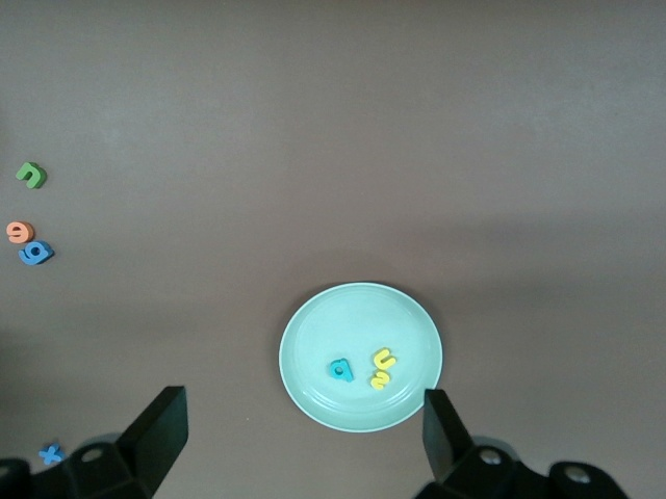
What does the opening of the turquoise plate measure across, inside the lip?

0.188 m

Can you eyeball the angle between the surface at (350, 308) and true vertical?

86°

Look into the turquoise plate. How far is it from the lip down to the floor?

0.021 m

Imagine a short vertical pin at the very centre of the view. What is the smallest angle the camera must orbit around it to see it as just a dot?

12°

